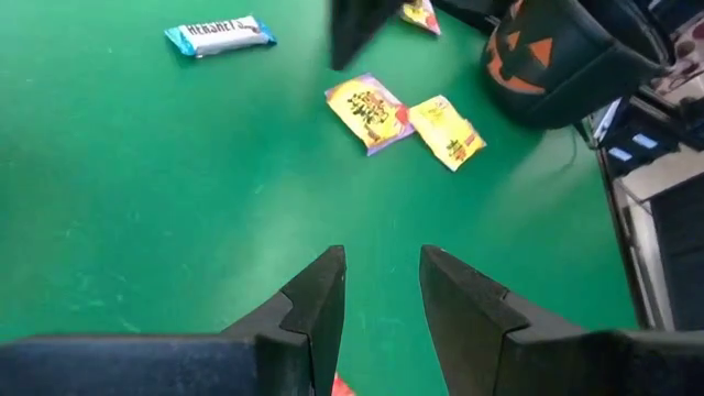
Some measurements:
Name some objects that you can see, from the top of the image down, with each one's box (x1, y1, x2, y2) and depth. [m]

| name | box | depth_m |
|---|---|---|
| black pumpkin bucket | [482, 0, 675, 129] | 0.364 |
| blue white candy bar | [165, 15, 276, 57] | 0.304 |
| yellow candy packet | [326, 74, 414, 155] | 0.342 |
| yellow candy packet | [409, 96, 486, 172] | 0.373 |

